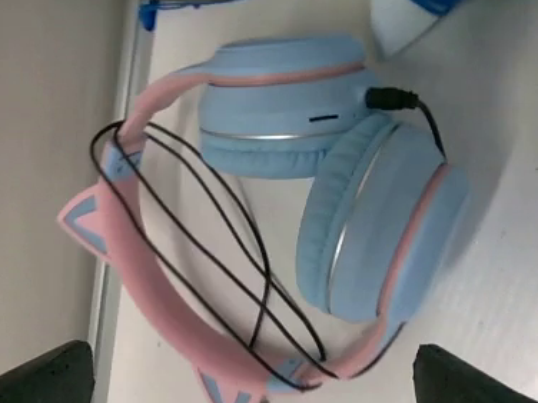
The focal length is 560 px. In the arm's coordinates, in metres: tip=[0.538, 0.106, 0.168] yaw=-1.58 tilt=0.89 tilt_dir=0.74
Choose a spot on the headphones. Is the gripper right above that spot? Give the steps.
Headphones: at (304, 219)
Spot straight below the gripper: (418, 286)
Offset right in the image ≈ -0.038 m
Offset up in the image ≈ 0.026 m
Image right, in the arm's axes = (cos(yaw), sin(yaw)) = (cos(-1.58), sin(-1.58)) = (-0.009, -1.000)
Image up, in the arm's axes = (-sin(yaw), cos(yaw)) = (1.000, -0.009)
Move = offset right · image right + offset up · image up = -0.038 · (-0.009, -1.000) + 0.026 · (1.000, -0.009) = (0.026, 0.038) m
New position = tip + move = (0.538, 0.106) + (0.026, 0.038) = (0.564, 0.144) m
Length of the move = √(0.026² + 0.038²) = 0.046 m
Lined up (within 0.02 m)? 0.046 ≥ 0.02, so no
